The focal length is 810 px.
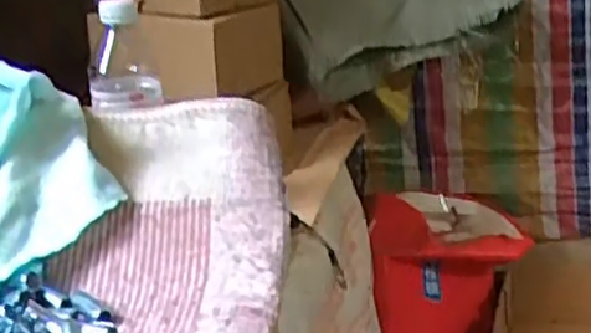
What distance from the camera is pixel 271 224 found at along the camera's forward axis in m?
0.579

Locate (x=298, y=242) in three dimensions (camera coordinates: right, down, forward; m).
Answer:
(0.003, 0.071, 0.754)

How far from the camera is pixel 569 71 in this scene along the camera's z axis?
4.638ft

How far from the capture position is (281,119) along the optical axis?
1.016 meters

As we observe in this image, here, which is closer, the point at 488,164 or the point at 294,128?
the point at 294,128

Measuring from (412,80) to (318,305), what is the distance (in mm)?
552

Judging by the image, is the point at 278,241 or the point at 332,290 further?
the point at 332,290

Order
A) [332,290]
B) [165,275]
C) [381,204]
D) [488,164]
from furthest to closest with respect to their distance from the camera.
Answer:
[488,164]
[381,204]
[332,290]
[165,275]

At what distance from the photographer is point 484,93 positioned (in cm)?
133.3

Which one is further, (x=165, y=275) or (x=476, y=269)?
(x=476, y=269)

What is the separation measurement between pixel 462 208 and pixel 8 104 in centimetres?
100.1

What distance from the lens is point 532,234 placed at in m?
1.430

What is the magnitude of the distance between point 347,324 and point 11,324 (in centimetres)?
39.8

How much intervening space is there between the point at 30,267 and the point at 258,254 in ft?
0.514

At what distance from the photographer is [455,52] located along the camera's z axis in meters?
1.172

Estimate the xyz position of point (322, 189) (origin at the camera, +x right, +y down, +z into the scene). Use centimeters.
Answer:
(3.0, 2.6, 90.7)

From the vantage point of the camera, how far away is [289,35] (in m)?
0.944

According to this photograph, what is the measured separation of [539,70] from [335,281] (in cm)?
84.8

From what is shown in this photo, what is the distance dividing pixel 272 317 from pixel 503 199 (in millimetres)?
1023

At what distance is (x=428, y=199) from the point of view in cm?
140.9

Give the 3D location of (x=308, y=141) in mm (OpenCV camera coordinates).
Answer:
(18, -34, 1084)

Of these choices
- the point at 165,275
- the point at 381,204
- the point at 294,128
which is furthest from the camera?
the point at 381,204

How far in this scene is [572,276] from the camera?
140.1 cm
